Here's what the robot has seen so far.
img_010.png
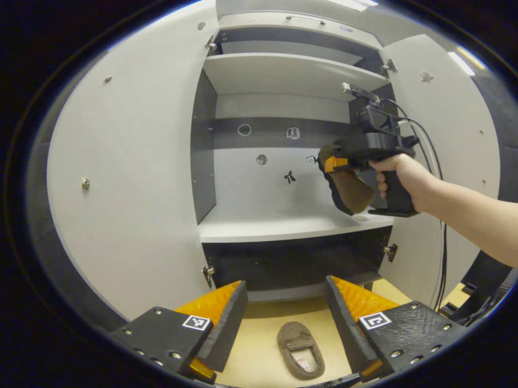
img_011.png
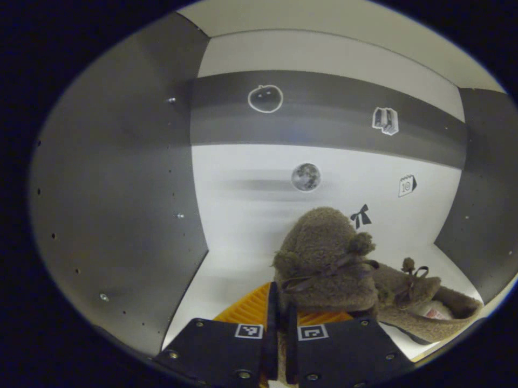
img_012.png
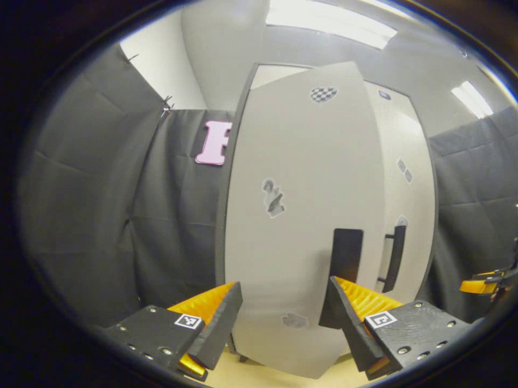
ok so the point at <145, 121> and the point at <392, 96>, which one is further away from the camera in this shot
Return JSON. {"estimate": "point at <145, 121>"}
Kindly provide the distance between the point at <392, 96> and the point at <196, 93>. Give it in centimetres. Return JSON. {"estimate_cm": 275.2}
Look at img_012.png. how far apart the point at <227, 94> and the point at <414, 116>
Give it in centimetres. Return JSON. {"estimate_cm": 285.0}
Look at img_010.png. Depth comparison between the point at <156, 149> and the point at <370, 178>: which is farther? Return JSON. {"estimate": "point at <370, 178>"}
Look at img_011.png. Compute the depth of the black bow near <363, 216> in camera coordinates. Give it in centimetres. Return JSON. {"estimate_cm": 23.2}
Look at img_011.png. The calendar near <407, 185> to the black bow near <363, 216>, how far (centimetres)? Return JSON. {"estimate_cm": 9.6}
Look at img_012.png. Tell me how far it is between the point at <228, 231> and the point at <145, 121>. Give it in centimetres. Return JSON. {"estimate_cm": 111.5}
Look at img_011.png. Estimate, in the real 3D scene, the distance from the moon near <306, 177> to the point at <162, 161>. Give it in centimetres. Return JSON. {"estimate_cm": 17.9}
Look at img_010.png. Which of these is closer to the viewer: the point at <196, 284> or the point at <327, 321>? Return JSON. {"estimate": "point at <196, 284>"}
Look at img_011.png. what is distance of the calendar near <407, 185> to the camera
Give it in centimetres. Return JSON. {"estimate_cm": 19.8}
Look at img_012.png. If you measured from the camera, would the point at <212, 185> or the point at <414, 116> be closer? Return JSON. {"estimate": "point at <414, 116>"}
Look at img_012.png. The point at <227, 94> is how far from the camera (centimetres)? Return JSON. {"estimate_cm": 241.4}
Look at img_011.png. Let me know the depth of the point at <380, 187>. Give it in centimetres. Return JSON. {"estimate_cm": 21.0}
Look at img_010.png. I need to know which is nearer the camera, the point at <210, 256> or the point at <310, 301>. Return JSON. {"estimate": "point at <210, 256>"}
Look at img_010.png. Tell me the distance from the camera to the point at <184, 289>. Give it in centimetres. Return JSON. {"estimate_cm": 21.1}
